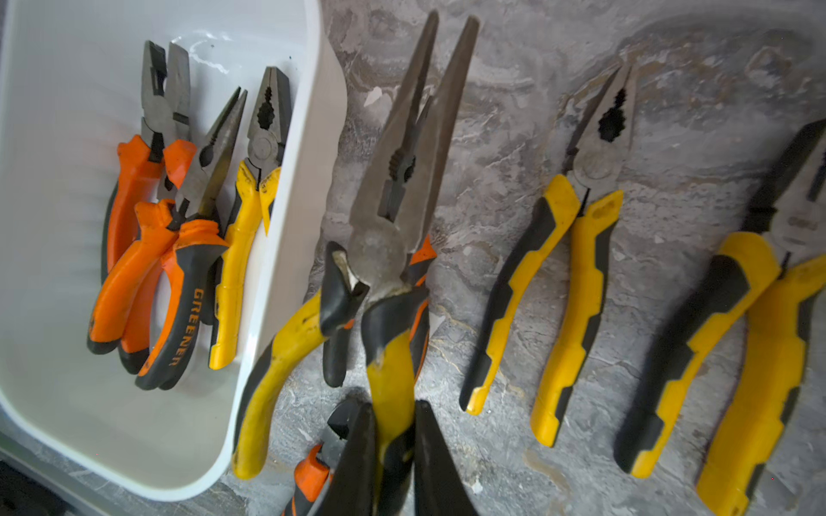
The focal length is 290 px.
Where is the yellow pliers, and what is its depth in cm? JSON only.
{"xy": [259, 169], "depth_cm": 17.3}
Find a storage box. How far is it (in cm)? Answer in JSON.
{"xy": [153, 439], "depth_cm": 16.2}
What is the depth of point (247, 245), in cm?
18.3
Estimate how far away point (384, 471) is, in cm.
7.1
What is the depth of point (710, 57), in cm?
14.0
